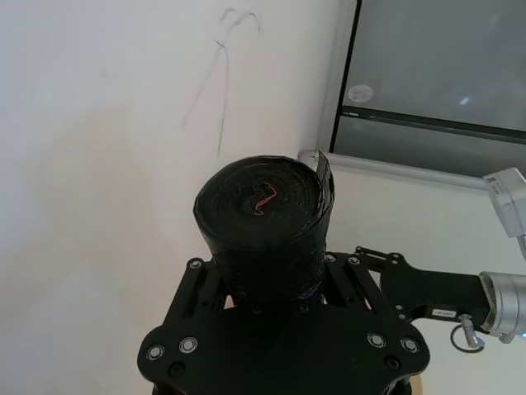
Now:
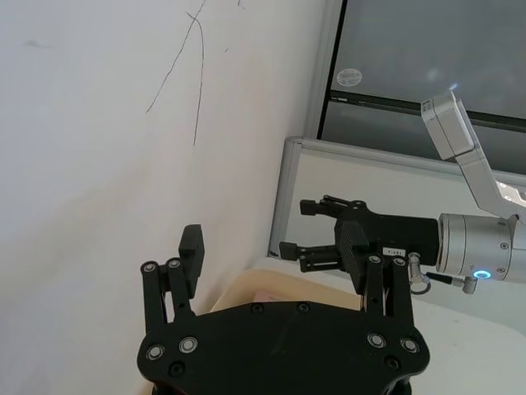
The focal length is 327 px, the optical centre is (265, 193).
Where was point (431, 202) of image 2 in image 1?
[443, 214]
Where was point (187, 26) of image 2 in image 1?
[215, 51]
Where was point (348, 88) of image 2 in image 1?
[360, 103]
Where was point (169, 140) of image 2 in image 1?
[198, 151]
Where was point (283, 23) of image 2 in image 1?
[298, 44]
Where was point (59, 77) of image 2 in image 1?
[118, 97]
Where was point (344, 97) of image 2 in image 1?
[356, 112]
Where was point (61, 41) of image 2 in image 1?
[122, 69]
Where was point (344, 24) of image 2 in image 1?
[355, 42]
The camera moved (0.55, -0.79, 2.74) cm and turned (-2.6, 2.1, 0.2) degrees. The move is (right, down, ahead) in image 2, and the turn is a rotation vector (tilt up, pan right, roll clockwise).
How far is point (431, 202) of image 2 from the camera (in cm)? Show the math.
Same point in image 1: (443, 214)
Lens distortion: small
With the camera's turn undone = (443, 214) rotated by (2.6, -2.1, -0.2) degrees = (428, 198)
Disparity in y = 198 - 202 = -4 px, too small to triangulate
Depth ≈ 79.6 cm
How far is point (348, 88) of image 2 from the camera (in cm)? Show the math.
Same point in image 1: (360, 103)
Lens distortion: small
With the camera's turn undone = (360, 103) rotated by (2.6, -2.1, -0.2) degrees = (348, 87)
Disparity in y = 87 - 88 = -1 px, too small to triangulate
Depth ≈ 125.1 cm
